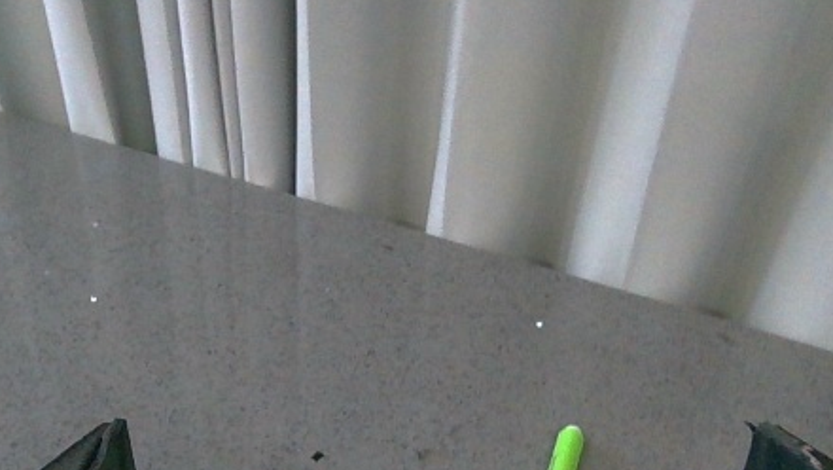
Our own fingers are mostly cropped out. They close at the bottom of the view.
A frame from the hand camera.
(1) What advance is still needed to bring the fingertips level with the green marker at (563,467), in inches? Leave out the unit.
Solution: 10.1
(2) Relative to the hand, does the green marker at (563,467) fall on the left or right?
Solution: right
